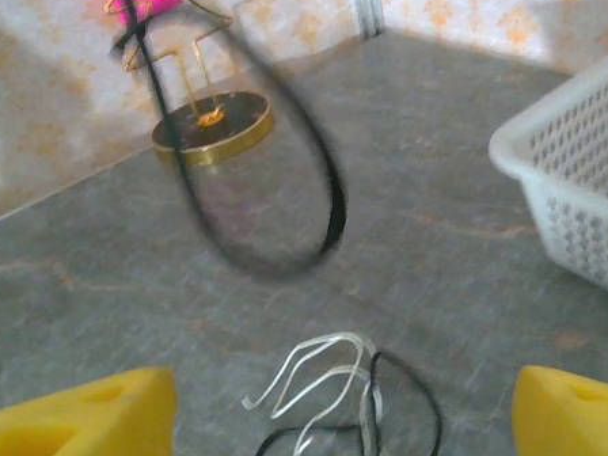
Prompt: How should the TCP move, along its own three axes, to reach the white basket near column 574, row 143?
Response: Right: 17.5 cm / down: 7.0 cm / forward: 30.9 cm

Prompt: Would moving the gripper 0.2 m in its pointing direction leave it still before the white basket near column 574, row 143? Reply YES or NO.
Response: YES

